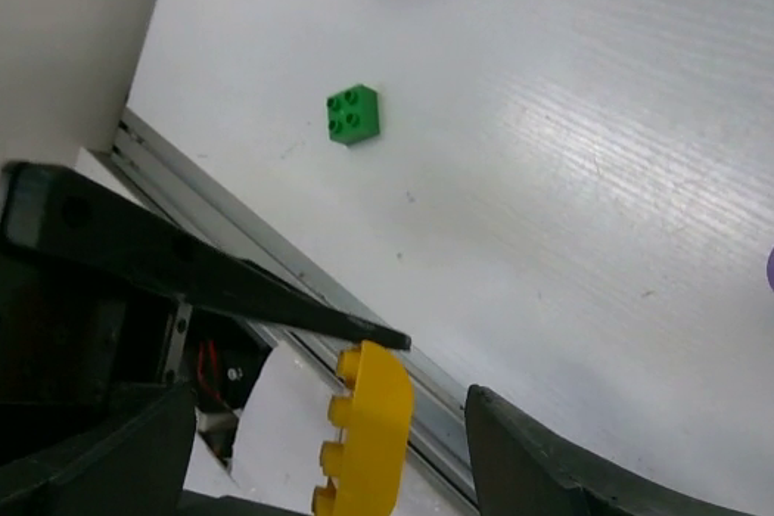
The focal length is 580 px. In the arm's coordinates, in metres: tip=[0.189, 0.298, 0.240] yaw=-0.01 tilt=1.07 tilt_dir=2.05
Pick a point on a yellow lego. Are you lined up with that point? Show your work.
Yellow lego: pixel (361, 468)
Going straight down, the gripper lands at: (416, 388)
Offset right in the image ≈ -0.013 m
Offset up in the image ≈ -0.025 m
Image right, in the arm's axes = (cos(yaw), sin(yaw)) = (cos(-0.01), sin(-0.01)) = (1.000, -0.010)
Image up, in the arm's axes = (-sin(yaw), cos(yaw)) = (0.010, 1.000)
Move = offset right × image right + offset up × image up = -0.013 × (1.000, -0.010) + (-0.025) × (0.010, 1.000) = (-0.013, -0.025) m
Goal = tip + move = (0.189, 0.298) + (-0.013, -0.025) = (0.176, 0.273) m
Distance to move = √((-0.013)² + (-0.025)²) = 0.028 m
Lined up (within 0.02 m)? 0.028 ≥ 0.02, so no
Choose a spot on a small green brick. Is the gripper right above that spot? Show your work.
Small green brick: pixel (353, 108)
Going straight down, the gripper lands at: (416, 388)
Offset right in the image ≈ -0.160 m
Offset up in the image ≈ 0.173 m
Image right, in the arm's axes = (cos(yaw), sin(yaw)) = (cos(-0.01), sin(-0.01)) = (1.000, -0.010)
Image up, in the arm's axes = (-sin(yaw), cos(yaw)) = (0.010, 1.000)
Move = offset right × image right + offset up × image up = -0.160 × (1.000, -0.010) + 0.173 × (0.010, 1.000) = (-0.158, 0.175) m
Goal = tip + move = (0.189, 0.298) + (-0.158, 0.175) = (0.031, 0.473) m
Distance to move = √((-0.158)² + 0.175²) = 0.236 m
Lined up (within 0.02 m)? 0.236 ≥ 0.02, so no
